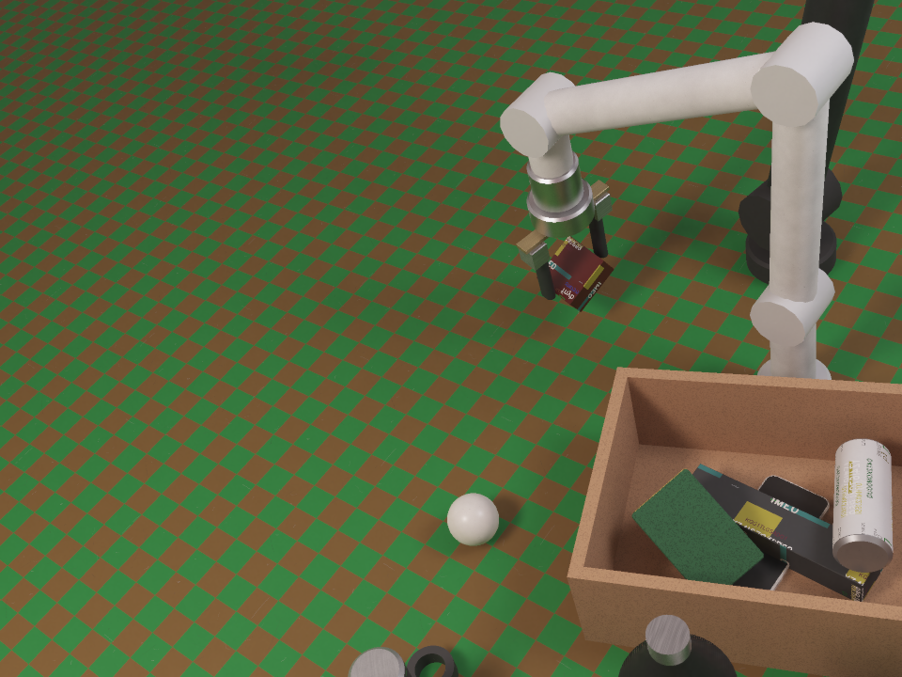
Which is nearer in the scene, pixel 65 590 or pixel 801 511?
pixel 801 511

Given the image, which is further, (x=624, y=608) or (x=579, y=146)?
(x=579, y=146)

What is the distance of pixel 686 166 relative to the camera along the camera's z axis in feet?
5.15

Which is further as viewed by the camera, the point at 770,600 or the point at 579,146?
the point at 579,146

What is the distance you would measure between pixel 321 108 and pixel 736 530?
113.2cm

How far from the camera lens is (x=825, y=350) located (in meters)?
1.28

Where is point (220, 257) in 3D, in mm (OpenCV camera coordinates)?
(-352, -124, 1676)

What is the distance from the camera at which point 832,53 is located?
0.91 meters

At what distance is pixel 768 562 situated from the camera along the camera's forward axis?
1.10 meters

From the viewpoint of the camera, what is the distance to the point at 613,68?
1780 mm

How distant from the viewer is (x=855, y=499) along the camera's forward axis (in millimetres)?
1044

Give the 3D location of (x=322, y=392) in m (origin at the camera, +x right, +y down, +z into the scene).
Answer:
(-0.167, 0.070, 1.427)

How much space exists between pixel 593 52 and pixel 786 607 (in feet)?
3.69

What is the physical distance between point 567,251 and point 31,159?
1.15 meters

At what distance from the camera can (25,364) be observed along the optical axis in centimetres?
160.7

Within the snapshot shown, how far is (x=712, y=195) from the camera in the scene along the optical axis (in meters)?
1.51

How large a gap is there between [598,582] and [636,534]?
17.2cm

